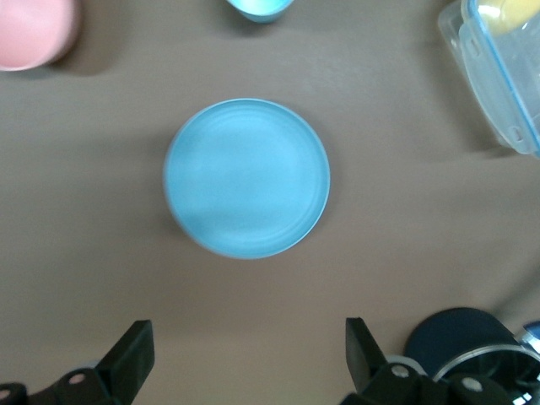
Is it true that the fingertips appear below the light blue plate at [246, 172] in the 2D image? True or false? true
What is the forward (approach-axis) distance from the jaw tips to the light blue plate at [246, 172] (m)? 0.261m
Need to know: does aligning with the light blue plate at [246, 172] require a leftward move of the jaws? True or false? true
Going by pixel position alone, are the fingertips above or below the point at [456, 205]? below
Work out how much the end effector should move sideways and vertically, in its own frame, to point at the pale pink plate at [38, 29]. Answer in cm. 24.5cm to the left and 22.9cm up
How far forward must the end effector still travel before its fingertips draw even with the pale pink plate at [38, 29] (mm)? 224mm
